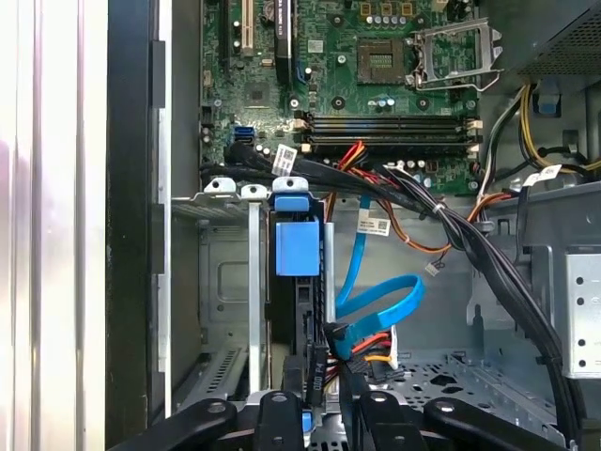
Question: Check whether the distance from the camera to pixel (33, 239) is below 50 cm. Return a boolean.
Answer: true

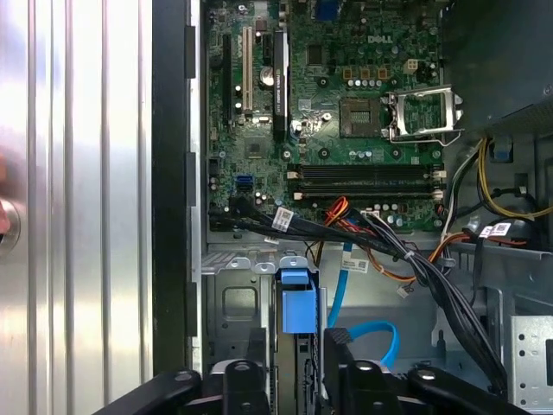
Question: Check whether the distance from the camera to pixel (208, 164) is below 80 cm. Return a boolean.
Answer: true

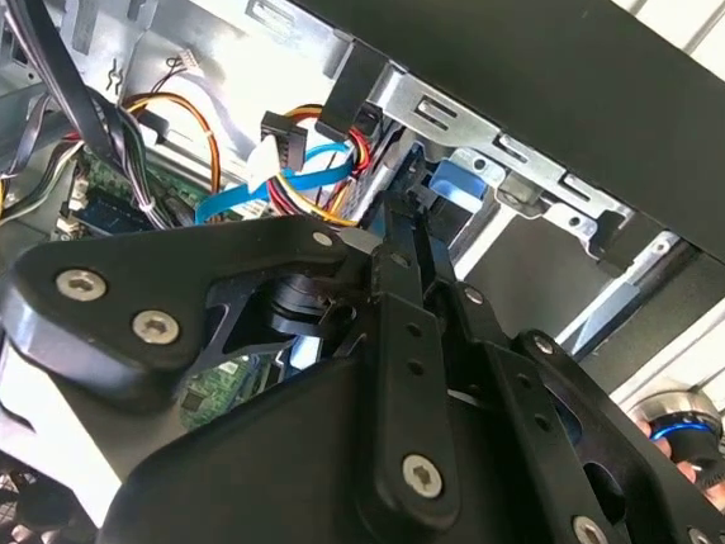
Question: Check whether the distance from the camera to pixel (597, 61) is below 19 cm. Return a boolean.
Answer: true

